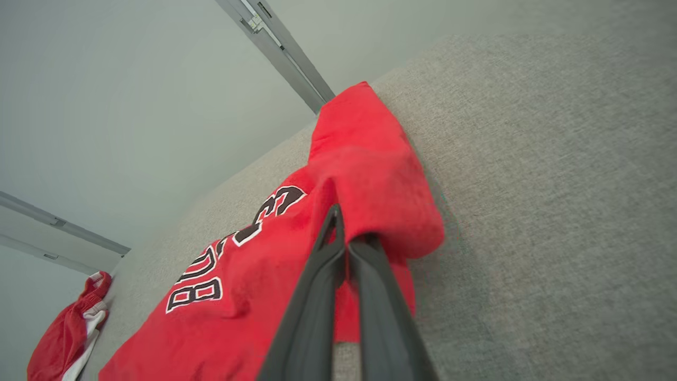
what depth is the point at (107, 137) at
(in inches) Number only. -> 25.2
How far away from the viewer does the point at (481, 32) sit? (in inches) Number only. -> 10.6
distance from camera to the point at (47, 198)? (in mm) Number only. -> 741
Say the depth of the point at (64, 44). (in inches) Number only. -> 19.4
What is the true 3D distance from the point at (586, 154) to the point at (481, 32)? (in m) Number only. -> 0.192
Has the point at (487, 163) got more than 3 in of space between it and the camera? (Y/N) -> Y
